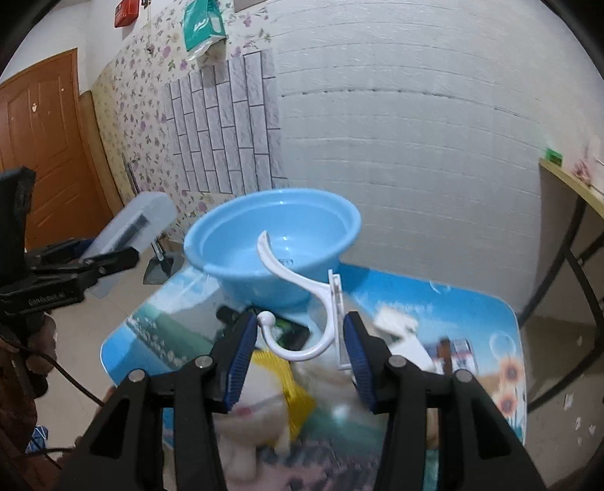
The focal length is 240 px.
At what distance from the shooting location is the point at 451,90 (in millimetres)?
436

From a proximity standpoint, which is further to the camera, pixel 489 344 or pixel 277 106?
pixel 277 106

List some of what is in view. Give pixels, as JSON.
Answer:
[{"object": "white plastic double hook", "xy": [330, 316]}, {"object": "clear box", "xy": [135, 223]}]

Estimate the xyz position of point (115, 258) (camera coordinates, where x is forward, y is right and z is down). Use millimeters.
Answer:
(137, -142, 8)

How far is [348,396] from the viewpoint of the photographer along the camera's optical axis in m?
0.187

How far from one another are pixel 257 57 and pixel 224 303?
2.516ft

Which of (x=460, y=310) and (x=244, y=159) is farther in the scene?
(x=244, y=159)

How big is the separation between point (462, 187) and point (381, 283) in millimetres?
505

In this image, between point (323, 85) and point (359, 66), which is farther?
point (323, 85)

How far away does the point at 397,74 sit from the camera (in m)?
0.481

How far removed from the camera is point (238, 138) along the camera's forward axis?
81.2 cm

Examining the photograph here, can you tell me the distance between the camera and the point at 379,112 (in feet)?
1.881

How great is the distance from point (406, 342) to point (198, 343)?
9.67 inches

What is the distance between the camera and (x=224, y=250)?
0.384 metres

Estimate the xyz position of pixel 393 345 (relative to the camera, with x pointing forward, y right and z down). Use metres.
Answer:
(0.200, 0.089, 0.096)

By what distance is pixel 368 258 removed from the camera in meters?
0.875

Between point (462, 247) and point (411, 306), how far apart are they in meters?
0.568

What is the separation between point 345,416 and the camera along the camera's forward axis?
17.6cm
